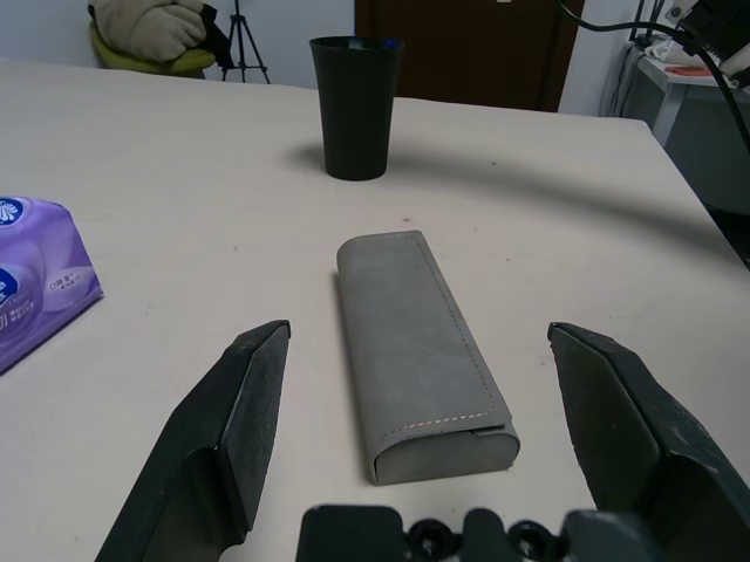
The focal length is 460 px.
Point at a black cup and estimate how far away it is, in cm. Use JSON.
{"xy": [355, 69], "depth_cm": 36.9}
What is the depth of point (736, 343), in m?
0.250
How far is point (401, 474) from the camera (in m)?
0.177
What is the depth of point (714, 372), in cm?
23.2
